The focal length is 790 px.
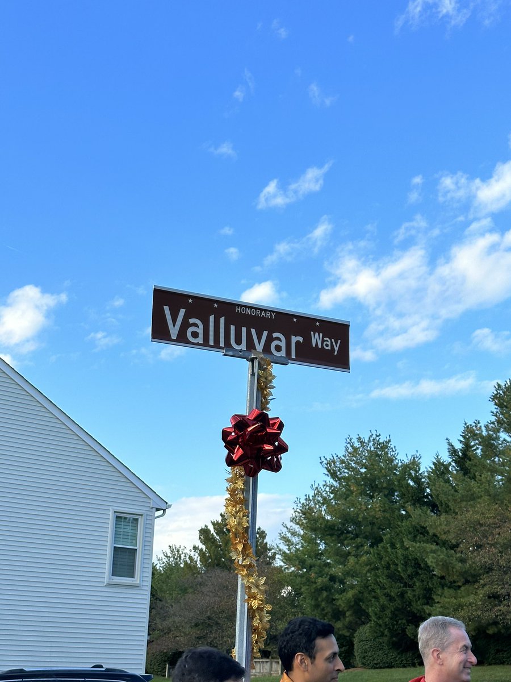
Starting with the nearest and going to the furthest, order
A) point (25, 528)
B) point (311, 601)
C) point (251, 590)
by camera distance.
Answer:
point (251, 590) < point (25, 528) < point (311, 601)

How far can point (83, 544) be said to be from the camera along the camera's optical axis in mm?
19250

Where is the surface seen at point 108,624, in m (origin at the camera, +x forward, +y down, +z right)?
(19.05, 6.85, -3.54)

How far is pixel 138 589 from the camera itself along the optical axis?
19703 millimetres

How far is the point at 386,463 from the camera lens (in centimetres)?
4394

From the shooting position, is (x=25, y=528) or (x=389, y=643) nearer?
(x=25, y=528)

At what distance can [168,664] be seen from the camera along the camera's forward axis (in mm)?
44156

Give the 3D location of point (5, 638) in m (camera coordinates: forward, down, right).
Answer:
(17.66, 6.65, -5.59)

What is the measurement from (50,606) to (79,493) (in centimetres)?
270

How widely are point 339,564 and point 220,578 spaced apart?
6510mm

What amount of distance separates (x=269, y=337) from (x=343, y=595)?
3636 cm

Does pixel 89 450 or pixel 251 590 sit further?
pixel 89 450

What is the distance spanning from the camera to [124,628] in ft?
63.3

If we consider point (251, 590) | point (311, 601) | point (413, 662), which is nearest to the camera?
point (251, 590)

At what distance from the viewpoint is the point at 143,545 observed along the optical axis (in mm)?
20047

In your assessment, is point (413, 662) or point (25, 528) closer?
point (25, 528)

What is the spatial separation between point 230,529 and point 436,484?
107ft

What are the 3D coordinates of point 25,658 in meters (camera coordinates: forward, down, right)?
(17.84, 7.19, -5.20)

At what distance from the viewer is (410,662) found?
34.8m

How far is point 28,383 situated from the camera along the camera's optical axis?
1919cm

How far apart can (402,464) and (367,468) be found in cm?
211

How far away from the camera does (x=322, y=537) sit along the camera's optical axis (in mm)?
44156

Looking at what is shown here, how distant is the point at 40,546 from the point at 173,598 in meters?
33.0
